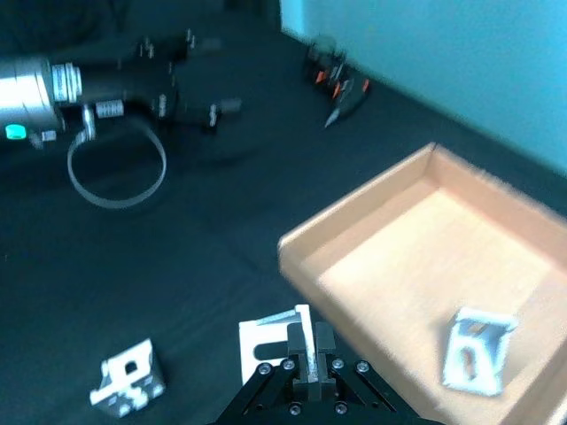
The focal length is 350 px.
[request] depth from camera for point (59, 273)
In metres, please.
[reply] About 0.306 m
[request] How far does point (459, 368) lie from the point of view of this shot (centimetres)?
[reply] About 25.0 cm
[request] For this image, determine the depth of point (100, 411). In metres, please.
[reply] About 0.234 m
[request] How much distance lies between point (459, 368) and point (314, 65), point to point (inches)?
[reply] About 16.4 in
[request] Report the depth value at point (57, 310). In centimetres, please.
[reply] About 28.2 cm
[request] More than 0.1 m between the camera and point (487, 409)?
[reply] Yes
